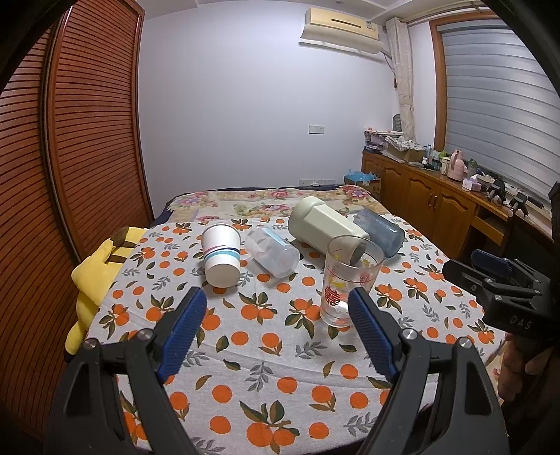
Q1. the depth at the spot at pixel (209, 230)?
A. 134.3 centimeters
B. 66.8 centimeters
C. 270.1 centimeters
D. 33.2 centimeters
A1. D

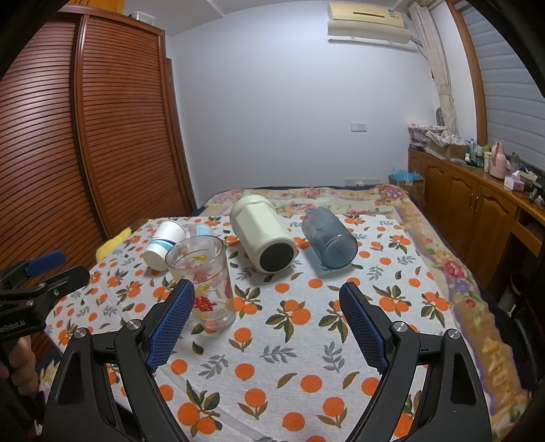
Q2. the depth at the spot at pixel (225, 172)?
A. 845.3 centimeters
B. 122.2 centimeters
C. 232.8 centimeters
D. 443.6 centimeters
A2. C

